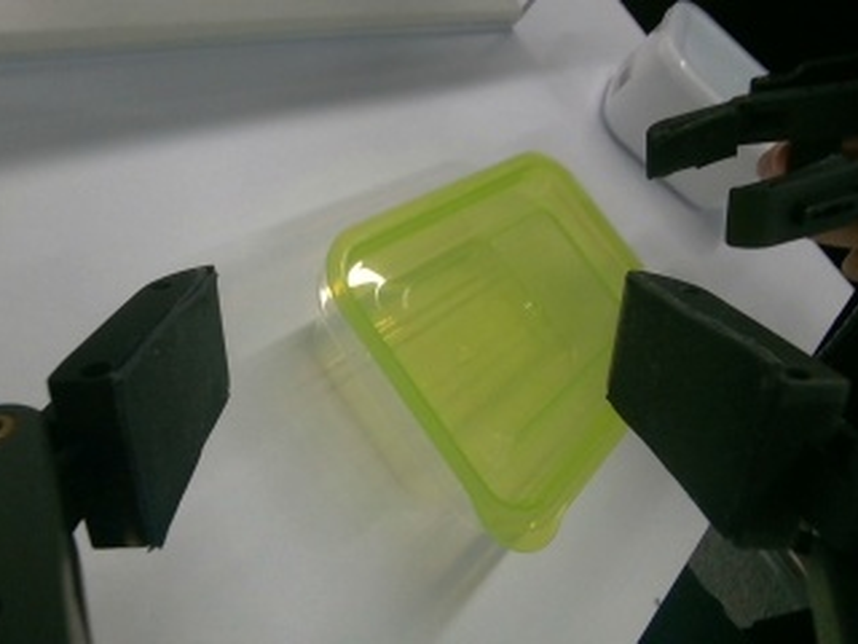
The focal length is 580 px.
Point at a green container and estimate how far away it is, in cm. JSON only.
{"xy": [473, 277], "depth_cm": 27.8}
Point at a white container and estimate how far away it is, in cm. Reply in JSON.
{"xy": [690, 68], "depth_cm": 35.6}
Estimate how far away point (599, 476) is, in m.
0.260
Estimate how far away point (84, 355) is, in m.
0.076
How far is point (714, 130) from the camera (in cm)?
25.1
